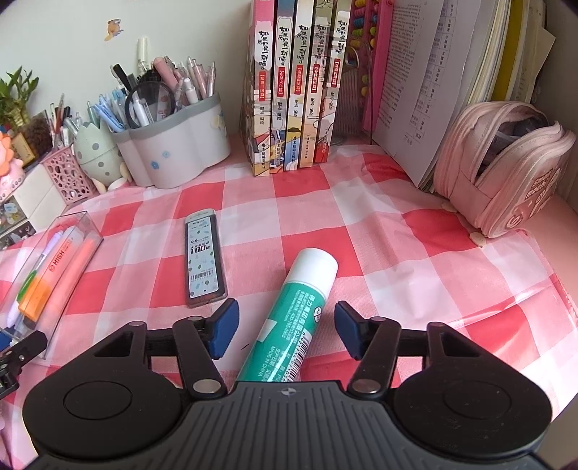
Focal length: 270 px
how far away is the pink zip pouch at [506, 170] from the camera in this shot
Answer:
The camera is 139 millimeters from the pink zip pouch at [506, 170].
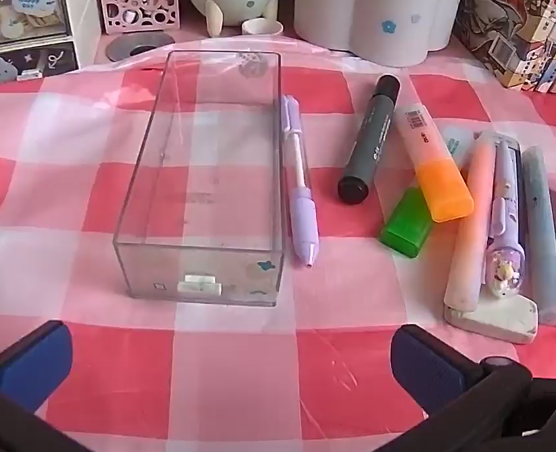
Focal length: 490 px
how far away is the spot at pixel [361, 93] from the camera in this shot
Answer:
The camera is 347 millimeters from the spot at pixel [361, 93].
